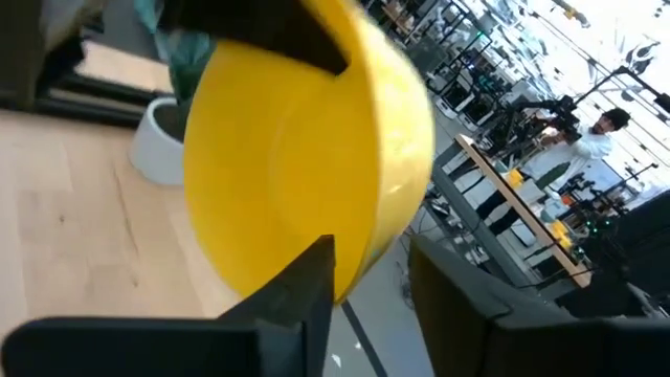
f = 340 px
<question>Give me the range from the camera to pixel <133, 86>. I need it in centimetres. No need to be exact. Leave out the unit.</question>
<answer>41</answer>
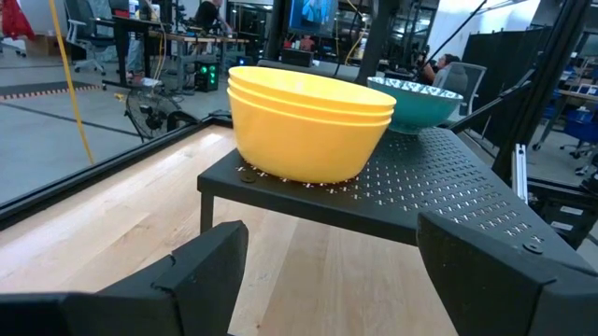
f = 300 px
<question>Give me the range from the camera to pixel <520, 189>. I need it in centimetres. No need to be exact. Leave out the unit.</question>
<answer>65</answer>
